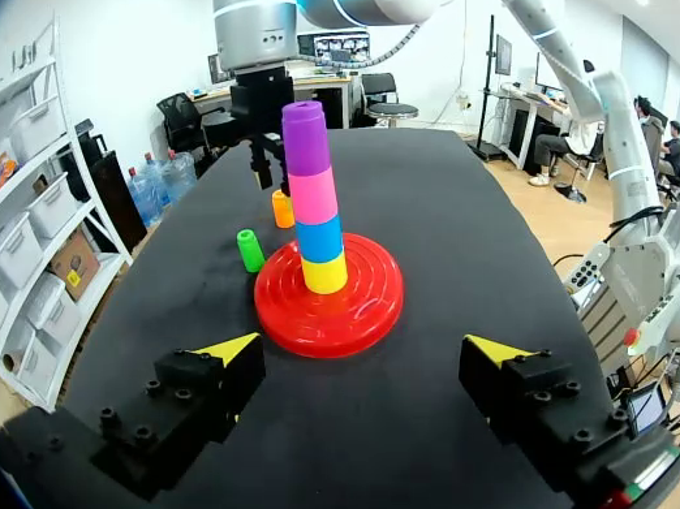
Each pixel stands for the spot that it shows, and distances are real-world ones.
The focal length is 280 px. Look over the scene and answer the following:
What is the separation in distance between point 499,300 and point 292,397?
256mm

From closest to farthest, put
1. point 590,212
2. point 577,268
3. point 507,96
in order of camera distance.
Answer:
point 577,268 < point 590,212 < point 507,96

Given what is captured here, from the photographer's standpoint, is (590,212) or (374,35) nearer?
(590,212)

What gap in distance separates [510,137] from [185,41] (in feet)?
10.412

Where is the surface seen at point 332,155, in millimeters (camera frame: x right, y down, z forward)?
(-19, -234, 623)

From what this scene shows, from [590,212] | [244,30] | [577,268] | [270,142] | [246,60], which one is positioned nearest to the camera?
[244,30]

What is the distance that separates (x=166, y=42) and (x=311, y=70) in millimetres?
1454

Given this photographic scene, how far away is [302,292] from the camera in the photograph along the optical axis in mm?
293

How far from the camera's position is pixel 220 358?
0.254ft

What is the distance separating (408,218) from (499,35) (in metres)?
2.143

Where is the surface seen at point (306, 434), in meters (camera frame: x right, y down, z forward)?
(-0.032, 0.157, 0.201)

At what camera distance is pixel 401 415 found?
0.208 meters

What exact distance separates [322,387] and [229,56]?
0.348 m

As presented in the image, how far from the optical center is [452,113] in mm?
2385

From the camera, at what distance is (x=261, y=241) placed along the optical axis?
402 mm

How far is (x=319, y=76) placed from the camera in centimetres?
194.6

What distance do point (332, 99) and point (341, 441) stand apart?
2560mm

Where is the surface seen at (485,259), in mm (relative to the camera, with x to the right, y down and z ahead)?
(199, 9, 341)

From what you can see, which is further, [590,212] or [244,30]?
[590,212]

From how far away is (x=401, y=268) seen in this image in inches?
13.51

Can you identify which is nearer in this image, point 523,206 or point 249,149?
point 249,149

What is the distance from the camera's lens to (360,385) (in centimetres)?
23.4

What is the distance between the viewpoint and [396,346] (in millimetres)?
262
